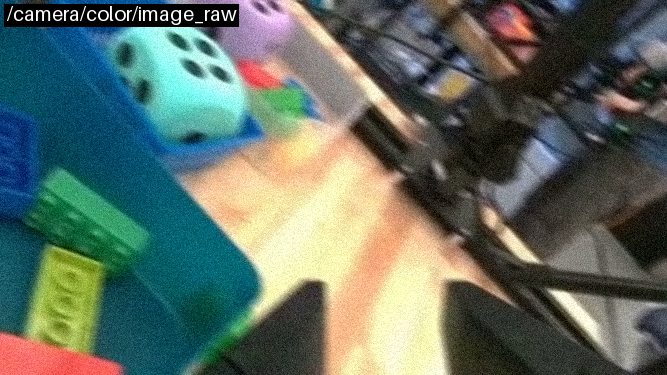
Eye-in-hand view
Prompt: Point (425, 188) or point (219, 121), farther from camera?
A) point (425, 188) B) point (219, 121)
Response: A)

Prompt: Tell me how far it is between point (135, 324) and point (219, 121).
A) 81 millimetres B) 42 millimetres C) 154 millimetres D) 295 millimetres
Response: C)

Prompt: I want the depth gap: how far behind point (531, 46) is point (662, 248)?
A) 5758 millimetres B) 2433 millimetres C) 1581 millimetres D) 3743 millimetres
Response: B)

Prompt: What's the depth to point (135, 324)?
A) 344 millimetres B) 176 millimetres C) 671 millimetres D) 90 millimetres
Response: A)

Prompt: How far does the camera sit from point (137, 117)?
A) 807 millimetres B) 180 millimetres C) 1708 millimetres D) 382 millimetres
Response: D)

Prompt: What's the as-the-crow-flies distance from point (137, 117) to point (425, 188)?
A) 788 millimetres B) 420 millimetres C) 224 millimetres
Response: B)

